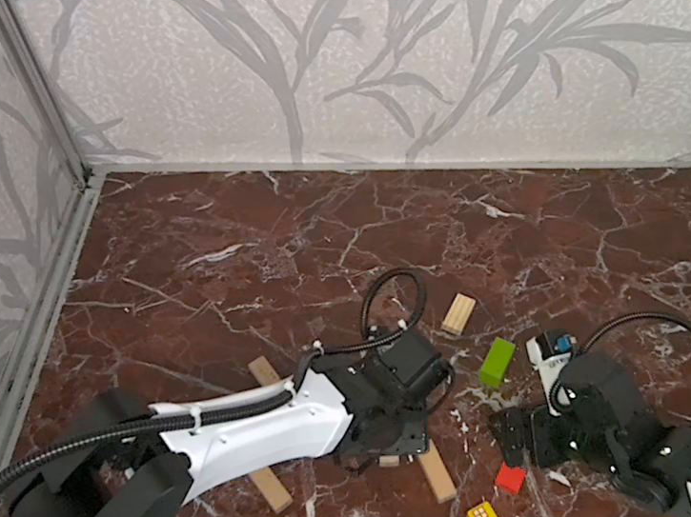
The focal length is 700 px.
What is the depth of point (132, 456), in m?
0.501
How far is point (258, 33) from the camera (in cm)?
107.7
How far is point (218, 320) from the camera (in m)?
1.049
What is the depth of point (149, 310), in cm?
105.4
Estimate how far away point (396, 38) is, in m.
1.088
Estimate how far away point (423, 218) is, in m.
1.174
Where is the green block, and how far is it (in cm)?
(497, 360), 97.9 cm
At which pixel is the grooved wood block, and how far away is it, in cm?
(462, 306), 104.1 cm
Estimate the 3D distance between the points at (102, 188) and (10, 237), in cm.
18.6
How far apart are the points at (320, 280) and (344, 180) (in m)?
0.218
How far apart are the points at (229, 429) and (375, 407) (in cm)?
15.8
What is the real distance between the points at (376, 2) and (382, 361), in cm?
57.7
